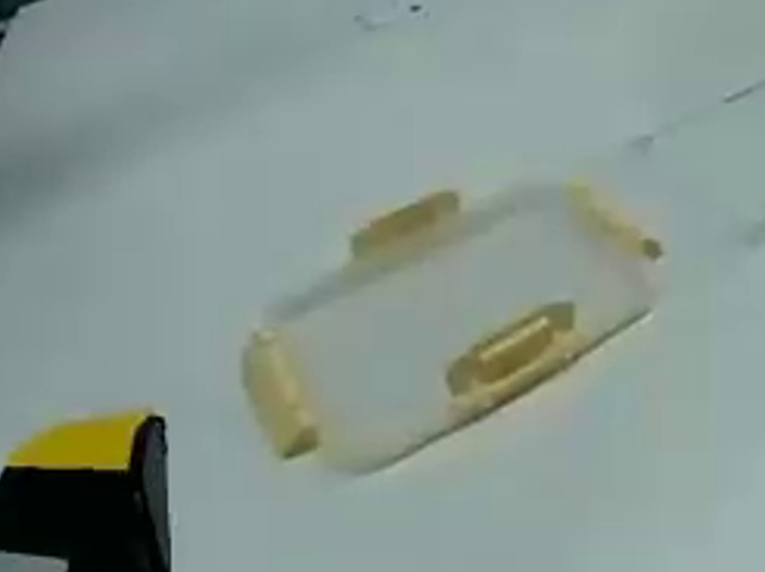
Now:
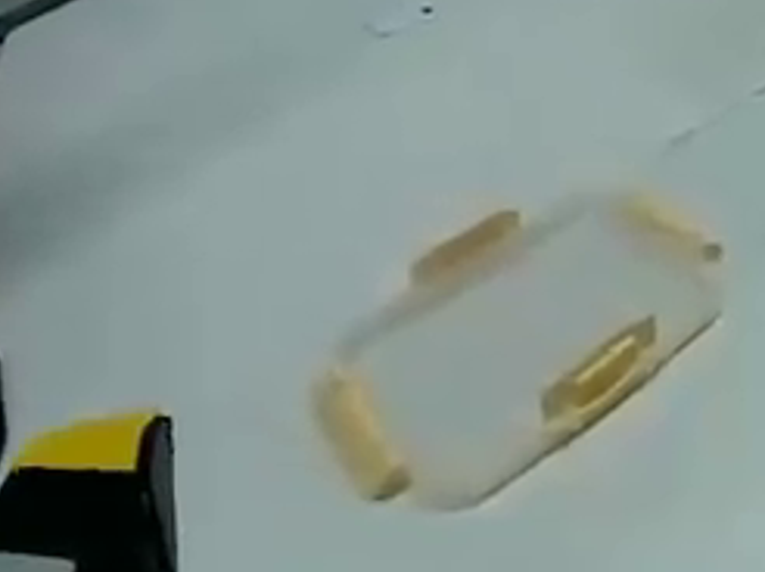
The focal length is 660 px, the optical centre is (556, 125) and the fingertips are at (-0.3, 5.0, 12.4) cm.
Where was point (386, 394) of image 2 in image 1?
[307, 358]
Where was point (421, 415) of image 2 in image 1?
[338, 380]
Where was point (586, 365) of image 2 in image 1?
[493, 342]
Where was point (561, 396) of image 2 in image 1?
[466, 371]
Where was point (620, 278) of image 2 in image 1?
[553, 266]
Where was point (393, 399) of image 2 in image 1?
[314, 363]
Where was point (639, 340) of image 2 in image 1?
[553, 323]
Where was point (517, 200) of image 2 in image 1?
[459, 186]
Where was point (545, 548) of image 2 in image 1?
[440, 520]
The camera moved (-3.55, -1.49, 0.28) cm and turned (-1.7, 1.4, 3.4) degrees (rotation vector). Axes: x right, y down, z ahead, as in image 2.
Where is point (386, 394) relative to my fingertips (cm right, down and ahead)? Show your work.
In image 1: (307, 358)
Lens distortion: too large to triangulate
Estimated depth ≈ 27.1 cm
Right of the camera ≈ -7.6 cm
Down from the camera ≈ 12.0 cm
Offset = (right, down, depth) − fingertips = (-7.6, 12.0, 27.1) − (-0.3, 5.0, 12.4) = (-7.3, 7.0, 14.7) cm
Between the fingers? no
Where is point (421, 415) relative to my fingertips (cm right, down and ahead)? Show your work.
In image 1: (338, 380)
Lens distortion: too large to triangulate
Estimated depth ≈ 26.2 cm
Right of the camera ≈ -5.8 cm
Down from the camera ≈ 12.5 cm
Offset = (right, down, depth) − fingertips = (-5.8, 12.5, 26.2) − (-0.3, 5.0, 12.4) = (-5.5, 7.5, 13.8) cm
Between the fingers? no
